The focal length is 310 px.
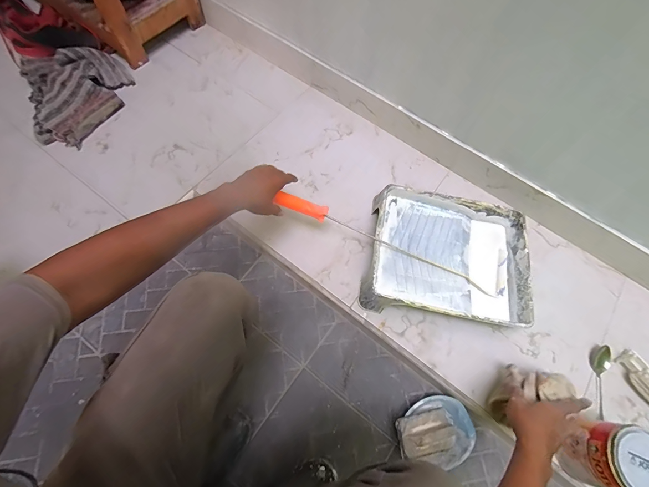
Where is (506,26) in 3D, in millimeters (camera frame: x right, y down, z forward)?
(367, -435, 626)

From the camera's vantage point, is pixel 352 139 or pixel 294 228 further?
pixel 352 139

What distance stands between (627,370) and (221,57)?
1.338 meters

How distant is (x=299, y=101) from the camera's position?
3.088 feet

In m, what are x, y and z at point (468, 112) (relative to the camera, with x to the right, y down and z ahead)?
(0.352, -0.320, 0.764)

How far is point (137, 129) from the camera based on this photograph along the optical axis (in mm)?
861

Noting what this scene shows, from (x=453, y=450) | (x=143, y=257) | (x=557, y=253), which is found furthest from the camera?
(x=557, y=253)

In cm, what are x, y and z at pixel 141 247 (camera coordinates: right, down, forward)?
(-22.5, 0.5, 38.5)

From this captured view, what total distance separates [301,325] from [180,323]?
1.319 ft

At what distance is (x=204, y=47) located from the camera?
3.313 ft

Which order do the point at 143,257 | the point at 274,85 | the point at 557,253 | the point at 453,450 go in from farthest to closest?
the point at 274,85, the point at 557,253, the point at 453,450, the point at 143,257

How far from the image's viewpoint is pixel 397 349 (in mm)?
681

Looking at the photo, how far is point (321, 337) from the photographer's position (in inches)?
28.91

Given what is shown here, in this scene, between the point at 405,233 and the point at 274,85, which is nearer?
the point at 405,233

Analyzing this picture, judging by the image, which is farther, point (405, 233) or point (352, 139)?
point (352, 139)

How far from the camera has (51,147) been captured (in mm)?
849

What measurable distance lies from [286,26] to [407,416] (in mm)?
1164

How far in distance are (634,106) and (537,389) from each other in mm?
559

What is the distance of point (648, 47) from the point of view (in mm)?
545

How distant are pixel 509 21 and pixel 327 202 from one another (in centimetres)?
52.4

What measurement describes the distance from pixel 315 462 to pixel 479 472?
0.351m

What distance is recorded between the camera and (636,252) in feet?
2.366

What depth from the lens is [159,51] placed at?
974 mm
